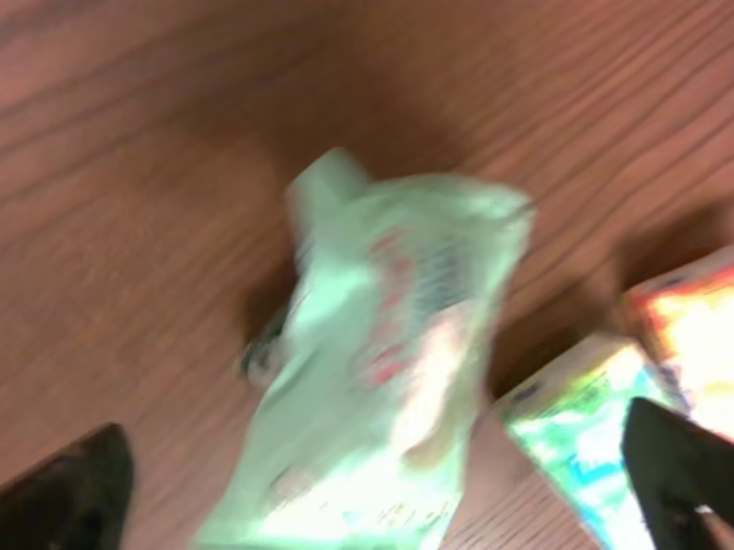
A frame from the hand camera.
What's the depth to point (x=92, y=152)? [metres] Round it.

0.19 m

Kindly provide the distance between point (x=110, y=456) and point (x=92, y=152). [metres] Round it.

0.15 m

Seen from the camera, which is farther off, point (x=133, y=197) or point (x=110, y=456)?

point (x=133, y=197)

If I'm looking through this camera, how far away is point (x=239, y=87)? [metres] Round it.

0.20 m

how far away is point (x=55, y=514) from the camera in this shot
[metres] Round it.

0.06 m

